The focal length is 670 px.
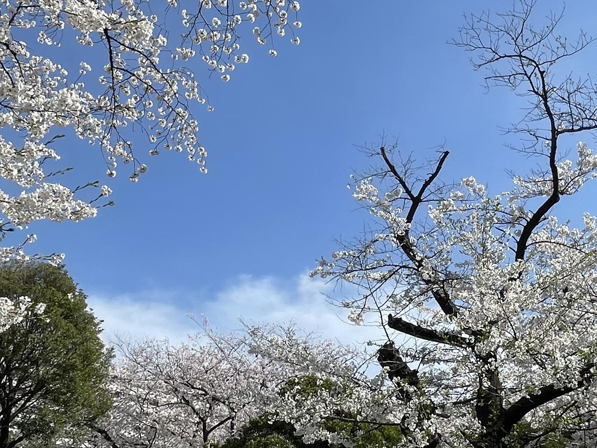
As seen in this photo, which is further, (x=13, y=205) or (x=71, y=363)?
(x=71, y=363)

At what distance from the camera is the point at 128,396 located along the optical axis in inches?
949

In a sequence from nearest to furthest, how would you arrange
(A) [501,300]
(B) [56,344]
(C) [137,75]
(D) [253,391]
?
1. (C) [137,75]
2. (A) [501,300]
3. (B) [56,344]
4. (D) [253,391]

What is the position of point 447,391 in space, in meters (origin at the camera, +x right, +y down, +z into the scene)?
(2.12, 2.36, 9.25)

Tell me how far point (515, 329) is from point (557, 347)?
597mm

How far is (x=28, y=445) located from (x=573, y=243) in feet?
55.0

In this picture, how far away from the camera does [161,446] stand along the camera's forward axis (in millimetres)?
23431

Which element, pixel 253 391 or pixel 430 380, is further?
pixel 253 391

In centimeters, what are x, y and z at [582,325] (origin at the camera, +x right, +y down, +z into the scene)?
(415, 148, 935)

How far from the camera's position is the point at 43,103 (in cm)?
620

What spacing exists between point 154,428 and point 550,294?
1768 cm

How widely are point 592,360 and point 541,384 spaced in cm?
68

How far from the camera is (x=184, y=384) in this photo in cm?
2392

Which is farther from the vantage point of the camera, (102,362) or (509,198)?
(102,362)

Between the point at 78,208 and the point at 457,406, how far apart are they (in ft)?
18.2

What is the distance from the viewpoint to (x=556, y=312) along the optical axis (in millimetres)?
8864

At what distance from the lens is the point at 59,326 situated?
61.1 feet

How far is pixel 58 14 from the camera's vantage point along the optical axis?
569cm

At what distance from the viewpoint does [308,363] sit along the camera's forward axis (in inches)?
405

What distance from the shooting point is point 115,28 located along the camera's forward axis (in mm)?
5978

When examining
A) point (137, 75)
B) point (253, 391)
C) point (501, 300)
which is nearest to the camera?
point (137, 75)

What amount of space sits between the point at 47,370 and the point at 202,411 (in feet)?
22.3

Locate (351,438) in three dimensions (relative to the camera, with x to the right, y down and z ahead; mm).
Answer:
(851, 3316, 10283)
